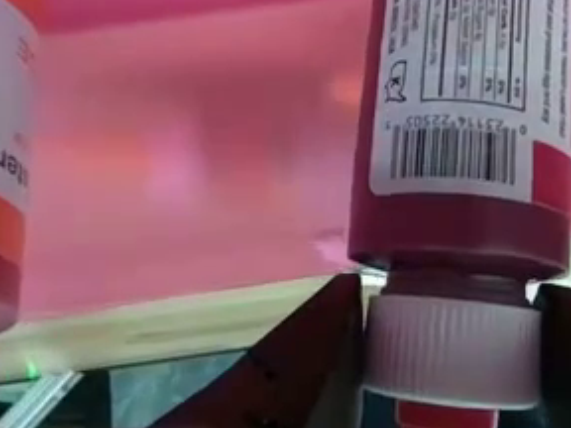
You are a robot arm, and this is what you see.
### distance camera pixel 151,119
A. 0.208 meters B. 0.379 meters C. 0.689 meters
A

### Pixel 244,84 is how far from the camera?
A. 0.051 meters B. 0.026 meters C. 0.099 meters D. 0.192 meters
D

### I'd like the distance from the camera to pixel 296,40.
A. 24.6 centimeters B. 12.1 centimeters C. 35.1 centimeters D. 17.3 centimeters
D

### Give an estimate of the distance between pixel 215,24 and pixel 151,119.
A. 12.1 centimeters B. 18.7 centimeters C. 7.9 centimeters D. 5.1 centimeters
D

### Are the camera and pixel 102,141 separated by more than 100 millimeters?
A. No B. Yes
B

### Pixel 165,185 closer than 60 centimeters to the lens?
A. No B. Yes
B

